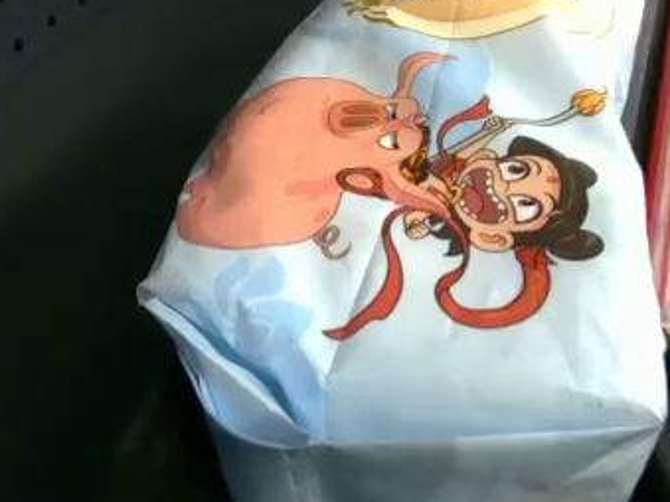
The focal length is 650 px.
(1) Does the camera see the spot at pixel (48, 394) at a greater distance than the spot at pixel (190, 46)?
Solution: No.
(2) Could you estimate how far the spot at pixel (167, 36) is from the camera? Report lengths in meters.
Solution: 0.365
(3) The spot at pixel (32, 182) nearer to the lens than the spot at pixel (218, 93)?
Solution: Yes.
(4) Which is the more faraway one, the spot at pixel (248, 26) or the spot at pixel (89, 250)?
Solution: spot at pixel (248, 26)
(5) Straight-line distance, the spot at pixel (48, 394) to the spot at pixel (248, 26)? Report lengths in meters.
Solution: 0.240
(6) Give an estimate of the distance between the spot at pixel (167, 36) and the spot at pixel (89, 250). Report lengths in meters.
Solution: 0.152
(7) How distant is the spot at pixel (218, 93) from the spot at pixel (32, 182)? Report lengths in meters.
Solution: 0.102
